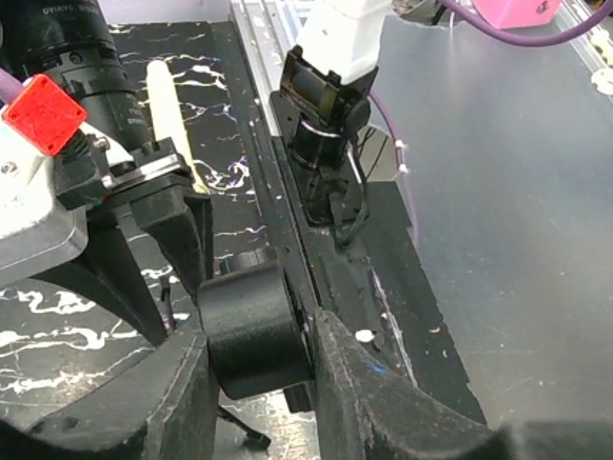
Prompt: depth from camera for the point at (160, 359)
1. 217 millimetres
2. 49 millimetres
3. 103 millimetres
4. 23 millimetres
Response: 3

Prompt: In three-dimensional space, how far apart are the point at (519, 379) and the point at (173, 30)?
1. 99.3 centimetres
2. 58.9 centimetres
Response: 2

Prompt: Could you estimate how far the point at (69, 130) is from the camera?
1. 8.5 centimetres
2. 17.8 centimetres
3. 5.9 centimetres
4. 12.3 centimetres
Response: 2

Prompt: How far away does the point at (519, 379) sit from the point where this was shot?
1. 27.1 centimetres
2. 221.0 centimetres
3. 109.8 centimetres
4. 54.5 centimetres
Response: 4

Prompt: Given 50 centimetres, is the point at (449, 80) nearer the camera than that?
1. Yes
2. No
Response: 2

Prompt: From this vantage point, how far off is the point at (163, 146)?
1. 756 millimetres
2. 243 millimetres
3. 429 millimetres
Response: 2

